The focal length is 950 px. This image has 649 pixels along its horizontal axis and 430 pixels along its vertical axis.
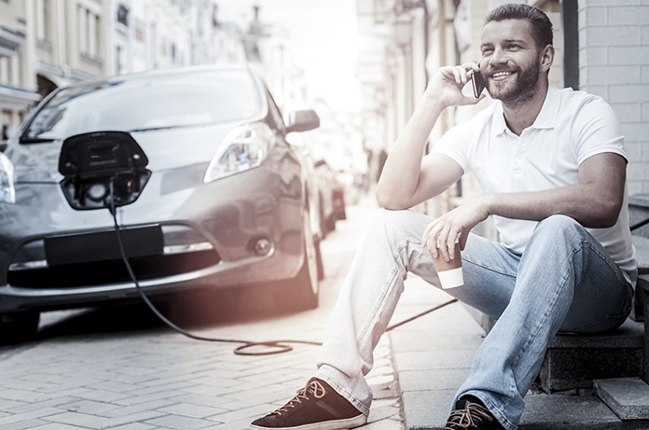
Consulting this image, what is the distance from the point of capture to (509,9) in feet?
10.0

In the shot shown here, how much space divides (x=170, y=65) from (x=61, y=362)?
5032cm

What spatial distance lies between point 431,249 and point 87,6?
114 feet

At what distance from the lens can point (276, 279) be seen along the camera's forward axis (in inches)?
206

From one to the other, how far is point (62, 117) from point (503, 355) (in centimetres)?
426

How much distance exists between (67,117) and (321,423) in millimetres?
3838

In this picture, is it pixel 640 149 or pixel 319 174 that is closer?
pixel 640 149

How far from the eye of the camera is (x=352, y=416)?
9.39 feet

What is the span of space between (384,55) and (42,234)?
20.2 meters

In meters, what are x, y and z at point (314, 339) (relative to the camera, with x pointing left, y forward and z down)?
(0.05, 4.81, 0.63)

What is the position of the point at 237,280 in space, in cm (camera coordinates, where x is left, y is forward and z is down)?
(46, 507, 35)

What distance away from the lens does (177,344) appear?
4.89 metres

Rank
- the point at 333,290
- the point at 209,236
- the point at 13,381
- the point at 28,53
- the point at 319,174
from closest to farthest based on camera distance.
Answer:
1. the point at 13,381
2. the point at 209,236
3. the point at 333,290
4. the point at 319,174
5. the point at 28,53

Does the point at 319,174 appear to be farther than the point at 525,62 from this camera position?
Yes

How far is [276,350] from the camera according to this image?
450 cm

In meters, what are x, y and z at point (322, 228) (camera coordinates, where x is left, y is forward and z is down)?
(0.02, 9.80, 0.14)

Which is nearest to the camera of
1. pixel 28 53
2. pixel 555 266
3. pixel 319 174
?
pixel 555 266

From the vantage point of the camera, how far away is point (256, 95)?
5.94 metres

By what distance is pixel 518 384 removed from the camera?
251 cm

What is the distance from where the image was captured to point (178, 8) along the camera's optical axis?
55.9 metres

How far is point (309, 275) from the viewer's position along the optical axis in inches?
220

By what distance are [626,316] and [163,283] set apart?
8.94 ft
